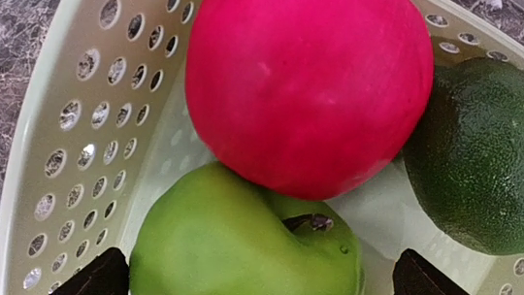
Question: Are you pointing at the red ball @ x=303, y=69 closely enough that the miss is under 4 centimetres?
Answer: no

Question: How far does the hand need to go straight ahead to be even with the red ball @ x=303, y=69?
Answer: about 0.8 centimetres

